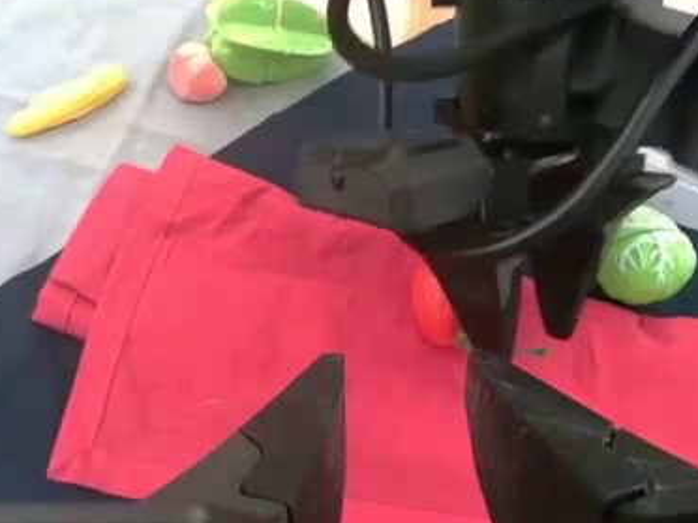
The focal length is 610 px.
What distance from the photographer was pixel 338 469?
0.281 ft

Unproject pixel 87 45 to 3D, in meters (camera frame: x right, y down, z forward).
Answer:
(-0.145, -0.120, 0.339)

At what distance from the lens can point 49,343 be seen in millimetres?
240

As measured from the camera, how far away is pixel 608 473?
63 mm

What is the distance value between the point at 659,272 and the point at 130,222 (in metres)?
0.244

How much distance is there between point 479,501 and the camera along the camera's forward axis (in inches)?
9.40

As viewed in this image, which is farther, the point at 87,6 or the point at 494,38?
the point at 87,6

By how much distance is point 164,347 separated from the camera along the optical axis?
24.4 centimetres

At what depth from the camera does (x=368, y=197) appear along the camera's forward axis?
17.8 cm

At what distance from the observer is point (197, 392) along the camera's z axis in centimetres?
23.8

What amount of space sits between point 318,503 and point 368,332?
0.200 metres

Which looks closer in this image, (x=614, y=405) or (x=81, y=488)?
(x=81, y=488)

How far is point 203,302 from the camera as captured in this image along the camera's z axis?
10.18 inches

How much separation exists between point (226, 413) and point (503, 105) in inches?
5.99

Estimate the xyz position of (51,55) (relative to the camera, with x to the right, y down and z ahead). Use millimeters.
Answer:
(-161, -112, 330)

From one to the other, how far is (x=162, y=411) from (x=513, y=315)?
0.139 metres

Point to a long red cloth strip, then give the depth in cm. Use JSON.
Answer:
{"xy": [254, 360], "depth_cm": 25.1}
